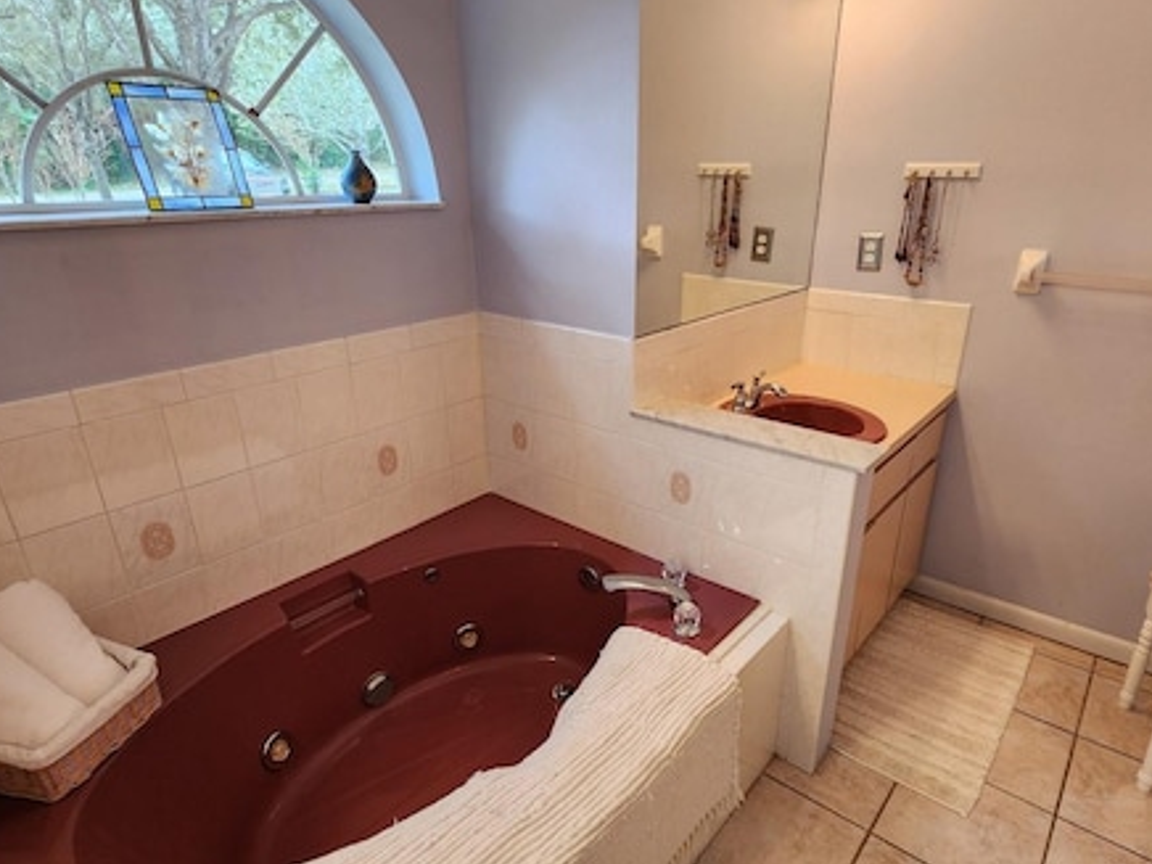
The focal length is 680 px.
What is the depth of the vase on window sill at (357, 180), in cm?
174.0
